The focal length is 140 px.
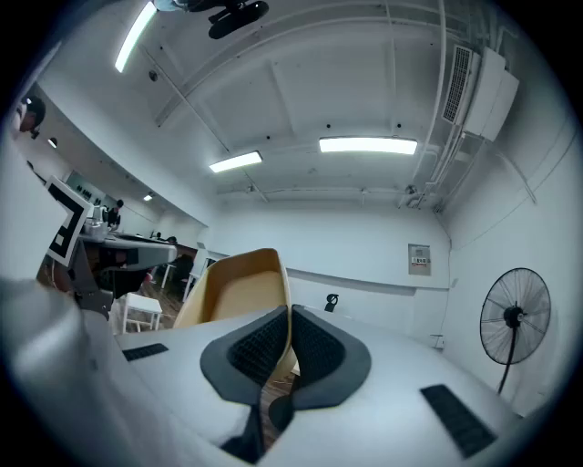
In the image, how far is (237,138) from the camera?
222.7cm

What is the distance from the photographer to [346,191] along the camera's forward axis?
8.413ft

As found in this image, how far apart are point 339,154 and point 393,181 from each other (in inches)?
46.47

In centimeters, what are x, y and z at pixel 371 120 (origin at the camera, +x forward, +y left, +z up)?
(146.0, -113.3, 161.6)

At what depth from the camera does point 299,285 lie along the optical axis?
2.519 m

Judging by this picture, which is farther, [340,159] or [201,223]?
[201,223]

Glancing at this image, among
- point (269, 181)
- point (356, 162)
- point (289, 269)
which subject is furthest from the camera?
point (269, 181)

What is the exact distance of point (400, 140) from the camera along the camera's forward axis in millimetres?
1140

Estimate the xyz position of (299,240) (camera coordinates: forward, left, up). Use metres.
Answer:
(2.773, -0.151, -0.130)

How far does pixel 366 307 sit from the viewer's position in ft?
6.514

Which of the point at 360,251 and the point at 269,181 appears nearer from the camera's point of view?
the point at 360,251

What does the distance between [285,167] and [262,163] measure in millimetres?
502

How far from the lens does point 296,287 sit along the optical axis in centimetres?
251.1

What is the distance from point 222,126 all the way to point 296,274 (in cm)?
317.7

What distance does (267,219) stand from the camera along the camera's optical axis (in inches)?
128.13

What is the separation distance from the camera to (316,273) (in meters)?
2.401

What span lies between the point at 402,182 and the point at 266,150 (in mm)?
2627
